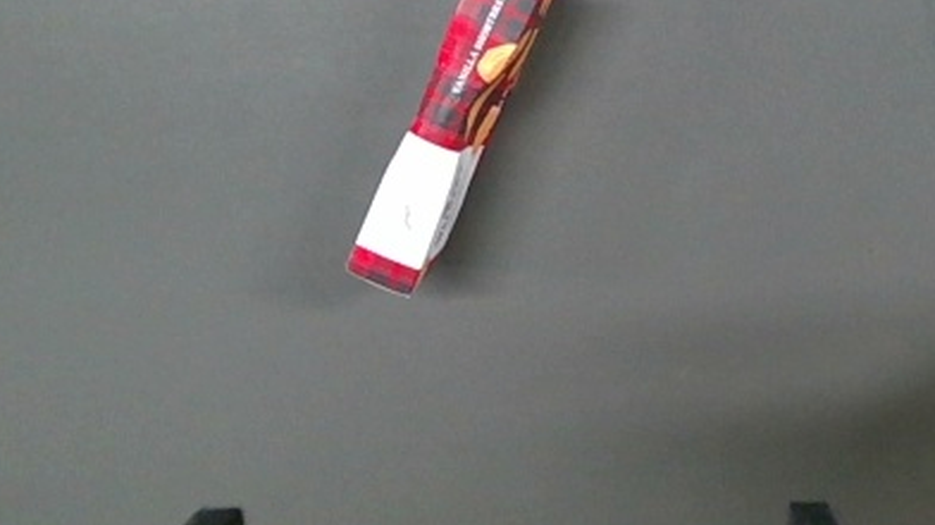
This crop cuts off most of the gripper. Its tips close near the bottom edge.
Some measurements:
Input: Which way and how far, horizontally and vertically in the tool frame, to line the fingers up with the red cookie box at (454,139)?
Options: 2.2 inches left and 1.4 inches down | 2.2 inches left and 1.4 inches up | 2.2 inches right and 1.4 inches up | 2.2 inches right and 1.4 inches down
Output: 2.2 inches left and 1.4 inches up
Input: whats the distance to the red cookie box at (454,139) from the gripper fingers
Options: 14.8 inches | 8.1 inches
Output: 14.8 inches
